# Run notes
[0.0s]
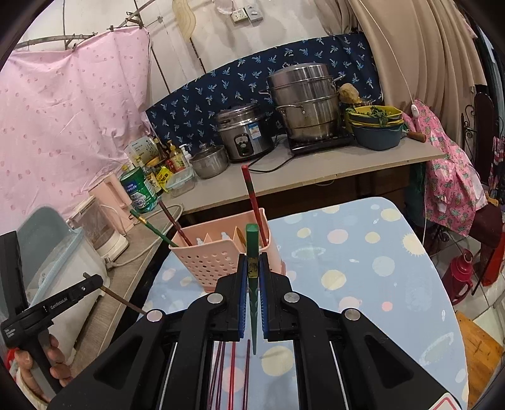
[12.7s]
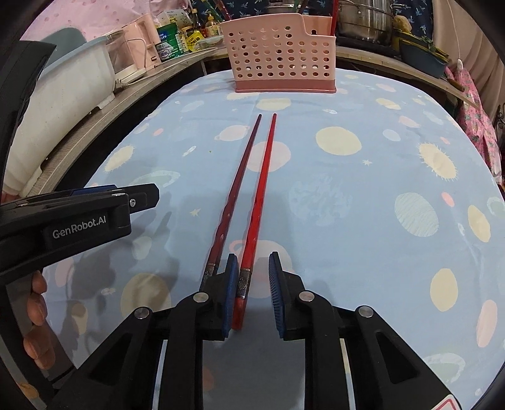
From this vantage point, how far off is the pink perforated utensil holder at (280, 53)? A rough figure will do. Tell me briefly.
Approximately 23 cm.
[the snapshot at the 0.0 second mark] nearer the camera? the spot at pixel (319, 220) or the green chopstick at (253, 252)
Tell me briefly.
The nearer one is the green chopstick at (253, 252).
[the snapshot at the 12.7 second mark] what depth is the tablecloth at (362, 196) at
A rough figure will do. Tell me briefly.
It's about 14 cm away.
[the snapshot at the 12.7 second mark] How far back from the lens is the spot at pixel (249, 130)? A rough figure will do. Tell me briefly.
The depth is 22 cm.
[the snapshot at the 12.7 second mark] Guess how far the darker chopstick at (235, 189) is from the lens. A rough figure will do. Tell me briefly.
17 cm, roughly.
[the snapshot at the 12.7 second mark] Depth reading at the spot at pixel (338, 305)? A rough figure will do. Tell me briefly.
About 10 cm from the camera.
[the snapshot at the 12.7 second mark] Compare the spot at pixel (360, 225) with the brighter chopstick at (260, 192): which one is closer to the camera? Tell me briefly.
The spot at pixel (360, 225), it seems.
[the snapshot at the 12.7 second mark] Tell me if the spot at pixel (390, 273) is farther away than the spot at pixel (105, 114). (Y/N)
N.
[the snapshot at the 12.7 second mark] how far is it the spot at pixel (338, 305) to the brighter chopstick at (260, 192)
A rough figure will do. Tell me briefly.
That's roughly 10 cm.
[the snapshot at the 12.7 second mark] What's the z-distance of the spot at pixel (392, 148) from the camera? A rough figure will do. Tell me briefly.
It's about 17 cm away.
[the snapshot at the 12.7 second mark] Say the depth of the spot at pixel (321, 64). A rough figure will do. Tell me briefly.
Depth: 23 cm.
